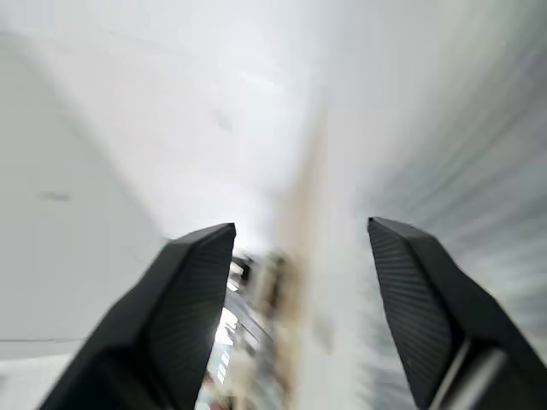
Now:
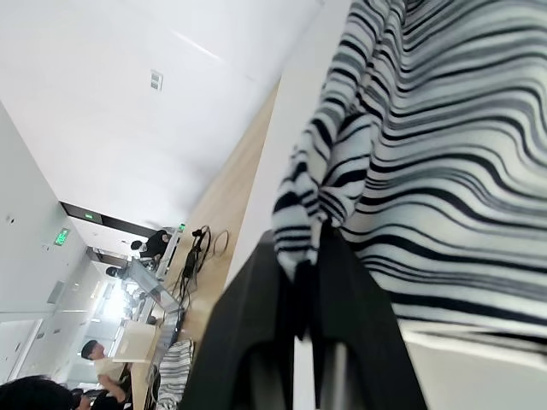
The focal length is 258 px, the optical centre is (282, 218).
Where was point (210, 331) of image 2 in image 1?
on the gripper
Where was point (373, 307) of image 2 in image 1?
on the gripper
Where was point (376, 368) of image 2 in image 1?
on the gripper
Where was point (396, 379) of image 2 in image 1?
on the gripper
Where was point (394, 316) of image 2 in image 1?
on the gripper
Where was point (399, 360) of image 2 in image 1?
on the gripper
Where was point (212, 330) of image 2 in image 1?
on the gripper
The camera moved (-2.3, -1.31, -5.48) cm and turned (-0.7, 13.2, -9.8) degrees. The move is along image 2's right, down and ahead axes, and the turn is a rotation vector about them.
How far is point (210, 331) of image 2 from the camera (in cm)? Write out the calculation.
In image 1: it moves with the camera, so can't triangulate
Depth by eye ≈ 5.8 cm
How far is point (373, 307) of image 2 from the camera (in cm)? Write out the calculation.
In image 1: it moves with the camera, so can't triangulate
Depth by eye ≈ 6.0 cm
